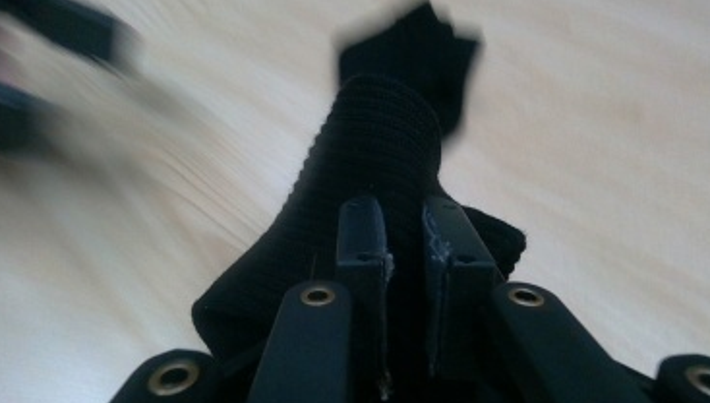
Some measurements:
Depth estimate for the surface at x=49, y=293, please. 18.9 cm.
How far is the surface at x=223, y=26 from me, looking through this camera? 32.0 cm.
How far does the camera sit from the ribbed cloth at pixel x=366, y=146? 9.9 cm.
Give me the range from the camera to the surface at x=498, y=45. 29.9 cm.
